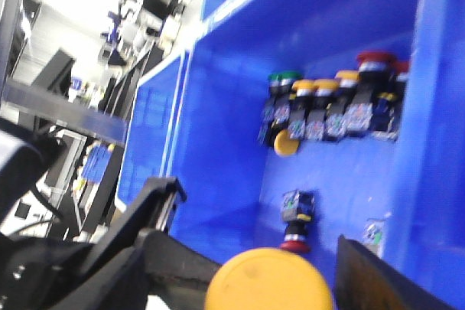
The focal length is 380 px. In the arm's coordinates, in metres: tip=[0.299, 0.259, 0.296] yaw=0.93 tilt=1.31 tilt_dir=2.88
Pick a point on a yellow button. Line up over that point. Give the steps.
Yellow button: at (269, 308)
Where the gripper would land: (249, 274)
Offset right in the image ≈ 0.003 m
Offset up in the image ≈ -0.010 m
Image right, in the arm's axes = (cos(yaw), sin(yaw)) = (cos(0.93), sin(0.93)) = (0.598, 0.802)
Image up, in the arm's axes = (-sin(yaw), cos(yaw)) = (-0.802, 0.598)
Move = offset right × image right + offset up × image up = 0.003 × (0.598, 0.802) + (-0.010) × (-0.802, 0.598) = (0.010, -0.004) m
New position = tip + move = (0.299, 0.259) + (0.010, -0.004) = (0.309, 0.255) m
Distance to move = √(0.010² + (-0.004)²) = 0.011 m
Already lined up (within 0.02 m)? 0.011 < 0.02, so yes
